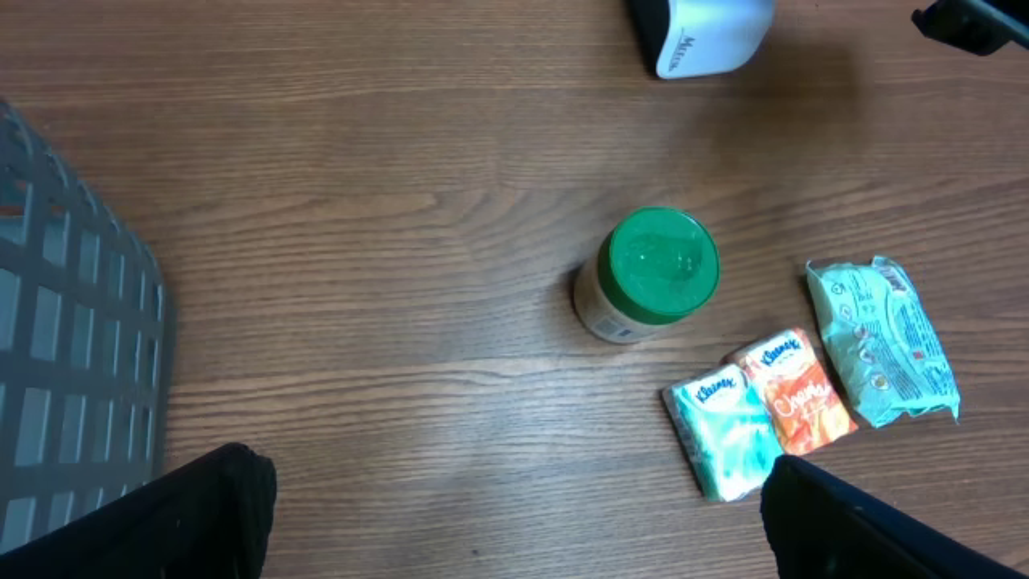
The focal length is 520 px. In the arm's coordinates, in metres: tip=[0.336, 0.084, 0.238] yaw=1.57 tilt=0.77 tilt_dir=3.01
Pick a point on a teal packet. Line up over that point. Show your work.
Teal packet: at (885, 348)
Spot straight below the gripper: (463, 461)
Offset right in the image ~ 0.287 m
Offset up in the image ~ 0.076 m
Image right, in the arm's axes = (cos(yaw), sin(yaw)) = (cos(1.57), sin(1.57)) = (0.001, 1.000)
Image up, in the arm's axes = (-sin(yaw), cos(yaw)) = (-1.000, 0.001)
Move = offset right * image right + offset up * image up = 0.287 * (0.001, 1.000) + 0.076 * (-1.000, 0.001) = (-0.076, 0.287) m
Goal = tip + move = (0.336, 0.084) + (-0.076, 0.287) = (0.260, 0.371) m
Distance to move = sqrt((-0.076)**2 + 0.287**2) = 0.297 m
Lined up to begin with (within 0.02 m)? 0.297 >= 0.02, so no
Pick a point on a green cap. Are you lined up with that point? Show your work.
Green cap: at (660, 267)
Spot straight below the gripper: (463, 461)
Offset right in the image ~ 0.102 m
Offset up in the image ~ 0.104 m
Image right, in the arm's axes = (cos(yaw), sin(yaw)) = (cos(1.57), sin(1.57)) = (0.001, 1.000)
Image up, in the arm's axes = (-sin(yaw), cos(yaw)) = (-1.000, 0.001)
Move = offset right * image right + offset up * image up = 0.102 * (0.001, 1.000) + 0.104 * (-1.000, 0.001) = (-0.104, 0.102) m
Goal = tip + move = (0.336, 0.084) + (-0.104, 0.102) = (0.232, 0.186) m
Distance to move = sqrt((-0.104)**2 + 0.102**2) = 0.146 m
Lined up (within 0.02 m)? 0.146 >= 0.02, so no
